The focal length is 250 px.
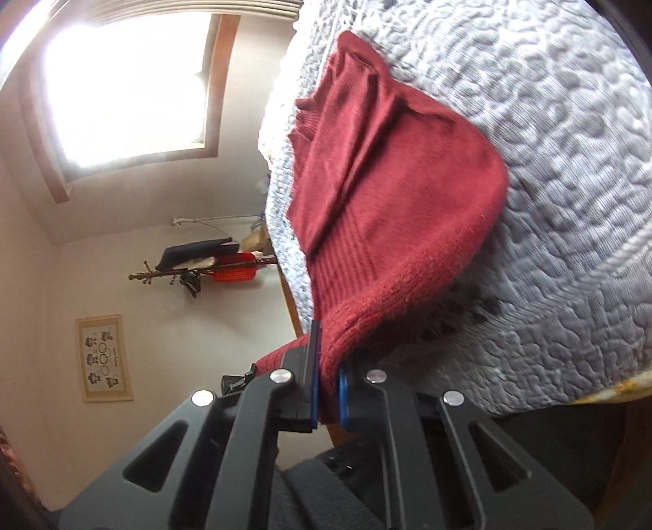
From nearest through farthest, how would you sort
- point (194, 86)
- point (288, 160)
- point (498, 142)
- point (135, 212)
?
point (498, 142) → point (288, 160) → point (194, 86) → point (135, 212)

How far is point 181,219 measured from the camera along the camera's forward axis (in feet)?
7.633

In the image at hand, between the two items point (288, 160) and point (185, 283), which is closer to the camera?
point (288, 160)

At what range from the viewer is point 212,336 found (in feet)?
7.002

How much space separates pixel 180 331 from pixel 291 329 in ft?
3.720

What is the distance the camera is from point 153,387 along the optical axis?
168.8 cm

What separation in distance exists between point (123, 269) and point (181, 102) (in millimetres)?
1752

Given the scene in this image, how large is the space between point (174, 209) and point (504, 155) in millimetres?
2833

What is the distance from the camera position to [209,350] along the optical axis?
6.809 ft

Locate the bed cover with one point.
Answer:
[570, 203]

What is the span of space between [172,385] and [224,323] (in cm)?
81.4

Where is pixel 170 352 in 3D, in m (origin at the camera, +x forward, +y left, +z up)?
(1.902, 1.463, -0.777)

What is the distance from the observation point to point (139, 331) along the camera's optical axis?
183.9 centimetres

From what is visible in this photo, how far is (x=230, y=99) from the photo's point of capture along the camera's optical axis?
154.2 cm

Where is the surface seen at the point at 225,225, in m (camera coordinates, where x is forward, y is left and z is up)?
(2.620, 1.154, 0.484)

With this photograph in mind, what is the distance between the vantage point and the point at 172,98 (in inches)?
54.46

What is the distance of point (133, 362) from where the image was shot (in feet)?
5.555

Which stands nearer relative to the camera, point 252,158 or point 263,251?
point 252,158
